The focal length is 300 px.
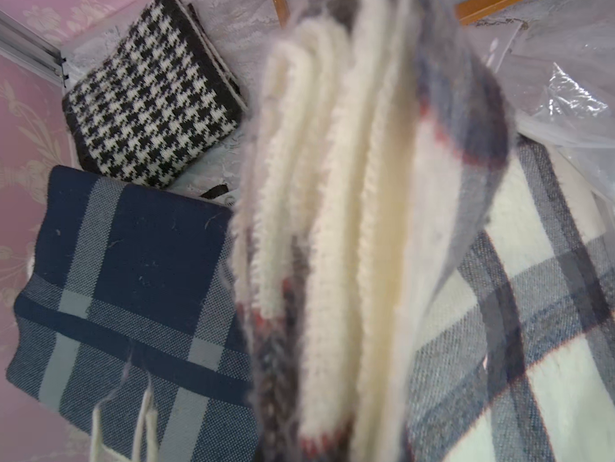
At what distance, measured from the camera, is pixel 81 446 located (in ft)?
1.307

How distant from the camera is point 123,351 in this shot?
0.281m

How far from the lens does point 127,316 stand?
0.285m

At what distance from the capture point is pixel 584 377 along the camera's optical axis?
0.186 metres

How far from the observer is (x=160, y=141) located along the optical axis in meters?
0.359

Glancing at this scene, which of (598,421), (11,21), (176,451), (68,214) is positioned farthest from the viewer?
(11,21)

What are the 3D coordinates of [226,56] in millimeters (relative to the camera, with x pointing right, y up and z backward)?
(-107, 214, -396)

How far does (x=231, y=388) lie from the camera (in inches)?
10.20

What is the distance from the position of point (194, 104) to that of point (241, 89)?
67mm

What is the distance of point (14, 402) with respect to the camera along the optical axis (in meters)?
0.344

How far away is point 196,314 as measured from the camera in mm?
273

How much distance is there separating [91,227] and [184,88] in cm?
17.8

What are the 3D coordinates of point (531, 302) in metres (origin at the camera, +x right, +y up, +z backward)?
(0.139, -0.042, -0.190)

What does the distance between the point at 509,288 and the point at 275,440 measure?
18.2cm

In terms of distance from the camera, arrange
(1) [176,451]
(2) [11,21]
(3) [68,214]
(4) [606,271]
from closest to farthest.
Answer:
(4) [606,271]
(1) [176,451]
(3) [68,214]
(2) [11,21]

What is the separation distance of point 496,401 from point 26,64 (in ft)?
2.346

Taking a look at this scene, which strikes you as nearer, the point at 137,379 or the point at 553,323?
the point at 553,323

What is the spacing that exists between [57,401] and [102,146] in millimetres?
264

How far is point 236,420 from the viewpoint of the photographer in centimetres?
25.4

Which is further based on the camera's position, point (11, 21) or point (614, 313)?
point (11, 21)

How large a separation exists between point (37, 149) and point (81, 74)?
127mm

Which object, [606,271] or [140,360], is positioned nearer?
[606,271]

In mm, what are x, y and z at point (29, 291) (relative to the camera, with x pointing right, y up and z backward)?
(-284, -58, -300)
